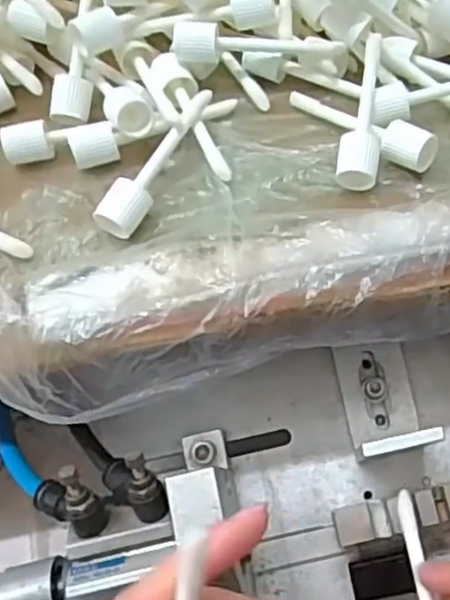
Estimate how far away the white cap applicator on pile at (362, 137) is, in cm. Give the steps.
Endpoints: (373, 33), (354, 191)
Real span: about 7.4 cm
Span in the image = sqrt((373 - 354)^2 + (191 - 33)^2) = 159 px
Focal length: about 700 px
Distance from the camera = focal length * real span / span in the image = 700 * 7.4 / 159 = 32.6 cm
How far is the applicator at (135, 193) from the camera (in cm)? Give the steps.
Endpoints: (205, 89), (108, 233)
Real span: about 8.0 cm
Span in the image = sqrt((205 - 108)^2 + (233 - 89)^2) = 174 px
Distance from the camera = focal length * real span / span in the image = 700 * 8.0 / 174 = 32.2 cm
